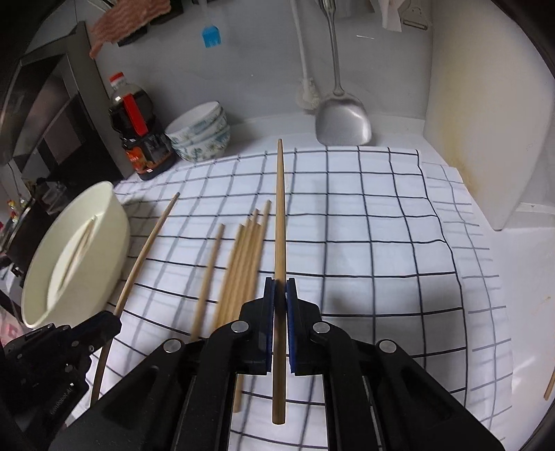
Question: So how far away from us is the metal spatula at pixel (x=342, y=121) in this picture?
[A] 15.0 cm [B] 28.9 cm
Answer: B

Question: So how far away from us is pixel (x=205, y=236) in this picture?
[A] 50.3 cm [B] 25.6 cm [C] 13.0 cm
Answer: B

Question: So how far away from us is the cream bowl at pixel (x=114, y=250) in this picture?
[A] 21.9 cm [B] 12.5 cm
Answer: A

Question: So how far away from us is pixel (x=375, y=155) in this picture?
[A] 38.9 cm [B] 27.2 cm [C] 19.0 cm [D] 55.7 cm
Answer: B

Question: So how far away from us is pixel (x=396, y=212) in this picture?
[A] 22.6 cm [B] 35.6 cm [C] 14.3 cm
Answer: A

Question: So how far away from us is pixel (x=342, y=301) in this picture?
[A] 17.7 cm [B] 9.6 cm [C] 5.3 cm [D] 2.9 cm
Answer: A

